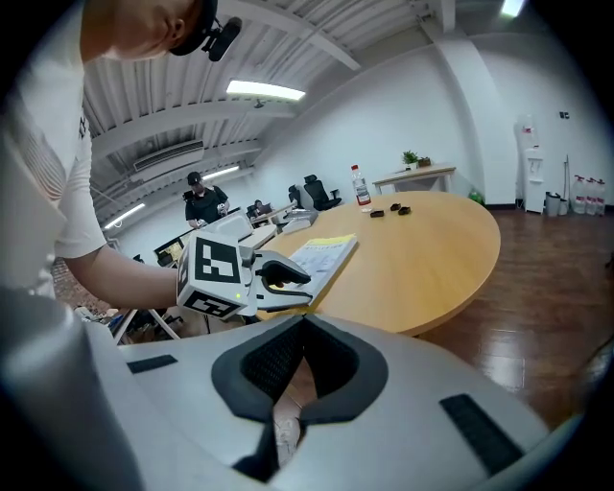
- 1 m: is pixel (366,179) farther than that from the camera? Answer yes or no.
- yes
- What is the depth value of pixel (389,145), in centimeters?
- about 201.6 cm
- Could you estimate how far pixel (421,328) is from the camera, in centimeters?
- about 14.7 cm
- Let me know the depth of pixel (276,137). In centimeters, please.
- about 342.9 cm
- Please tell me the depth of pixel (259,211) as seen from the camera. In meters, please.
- about 3.711 m
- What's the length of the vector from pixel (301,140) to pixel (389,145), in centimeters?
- about 202.4 cm
